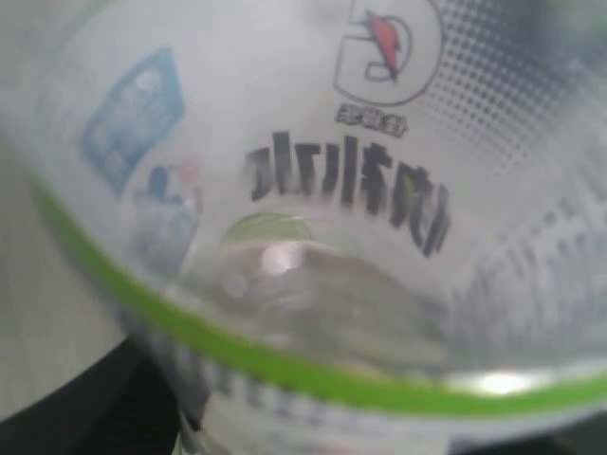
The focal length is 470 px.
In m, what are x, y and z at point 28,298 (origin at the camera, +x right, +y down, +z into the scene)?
(-0.091, 0.029, 0.157)

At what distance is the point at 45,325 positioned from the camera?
0.154 meters

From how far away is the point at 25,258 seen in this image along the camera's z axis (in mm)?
165

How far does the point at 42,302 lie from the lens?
158mm

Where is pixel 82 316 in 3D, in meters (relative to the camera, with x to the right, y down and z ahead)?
(-0.074, 0.036, 0.160)

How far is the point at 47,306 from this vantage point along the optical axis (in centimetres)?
15.8

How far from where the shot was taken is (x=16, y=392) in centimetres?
14.0

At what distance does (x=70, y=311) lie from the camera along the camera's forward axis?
16.0 centimetres

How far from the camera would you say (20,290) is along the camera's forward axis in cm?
15.8

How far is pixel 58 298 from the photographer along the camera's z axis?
16.1 centimetres

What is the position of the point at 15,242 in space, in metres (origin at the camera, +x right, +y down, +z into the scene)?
(-0.101, 0.011, 0.167)

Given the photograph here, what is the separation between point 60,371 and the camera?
0.147 m
